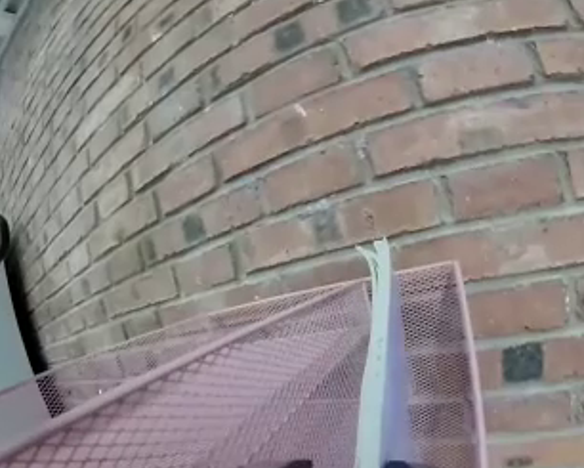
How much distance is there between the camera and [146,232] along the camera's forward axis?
1.512 feet

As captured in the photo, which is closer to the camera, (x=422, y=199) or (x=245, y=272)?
(x=422, y=199)

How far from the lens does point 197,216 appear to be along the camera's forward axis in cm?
40.2

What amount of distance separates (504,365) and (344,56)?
0.366m

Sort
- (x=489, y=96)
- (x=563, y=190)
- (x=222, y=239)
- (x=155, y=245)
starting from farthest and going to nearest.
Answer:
(x=155, y=245)
(x=222, y=239)
(x=489, y=96)
(x=563, y=190)

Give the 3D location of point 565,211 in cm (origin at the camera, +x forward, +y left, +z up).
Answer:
(20.2, -24.5, 3.9)

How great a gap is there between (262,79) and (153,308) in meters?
0.371

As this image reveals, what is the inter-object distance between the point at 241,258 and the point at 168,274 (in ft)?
0.467

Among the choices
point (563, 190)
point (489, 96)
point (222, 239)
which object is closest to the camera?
point (563, 190)

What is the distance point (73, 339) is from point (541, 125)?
964mm

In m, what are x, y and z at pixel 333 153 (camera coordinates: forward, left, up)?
(0.311, -0.041, 0.085)

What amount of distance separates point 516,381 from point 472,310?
0.301ft

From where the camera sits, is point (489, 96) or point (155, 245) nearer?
point (489, 96)

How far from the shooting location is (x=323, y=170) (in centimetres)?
31.6

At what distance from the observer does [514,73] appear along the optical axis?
22.7 centimetres

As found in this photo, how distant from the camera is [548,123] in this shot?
0.696 ft

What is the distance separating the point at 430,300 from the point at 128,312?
50.4 cm

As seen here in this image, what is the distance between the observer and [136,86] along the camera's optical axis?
1.556ft

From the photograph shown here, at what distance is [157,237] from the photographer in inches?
17.43

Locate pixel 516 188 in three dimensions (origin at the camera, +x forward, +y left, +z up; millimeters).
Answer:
(226, -201, 55)

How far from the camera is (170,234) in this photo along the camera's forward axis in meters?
0.428

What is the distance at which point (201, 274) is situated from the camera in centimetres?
40.1

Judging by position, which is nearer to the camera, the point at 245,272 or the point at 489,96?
the point at 489,96
